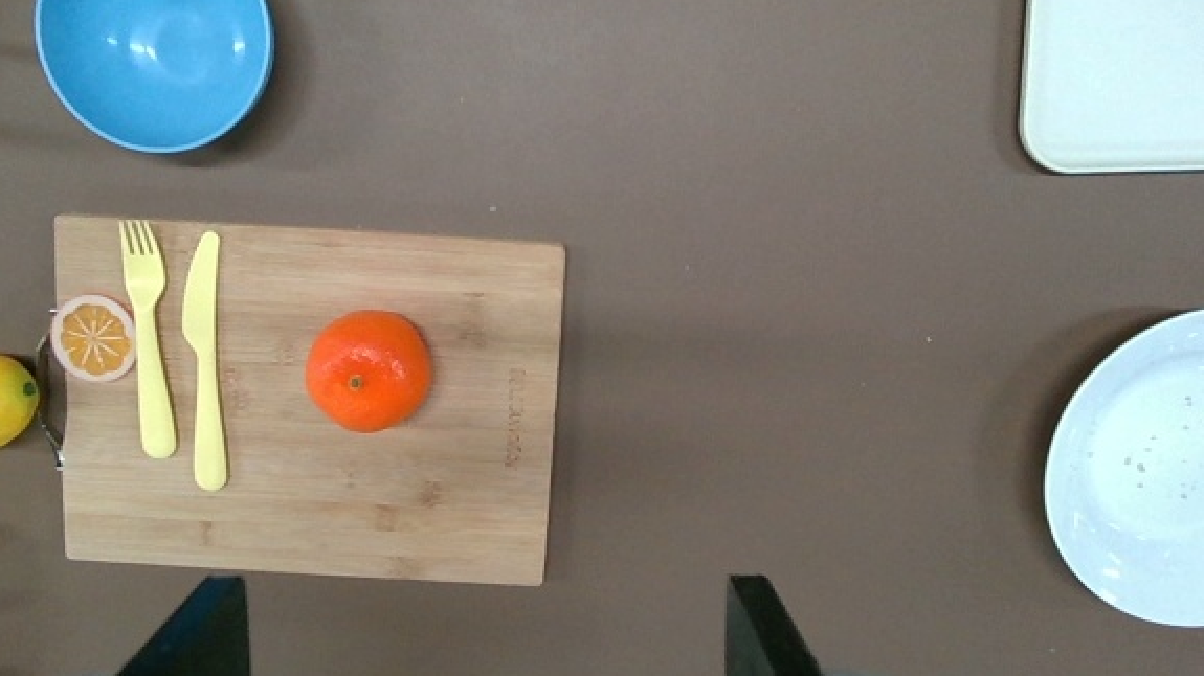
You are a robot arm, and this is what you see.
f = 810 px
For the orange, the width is 75 mm.
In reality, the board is 328 mm wide.
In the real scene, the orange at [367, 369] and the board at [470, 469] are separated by 117 mm, point to point.
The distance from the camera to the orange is 480 mm.
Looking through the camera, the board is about 551 mm away.
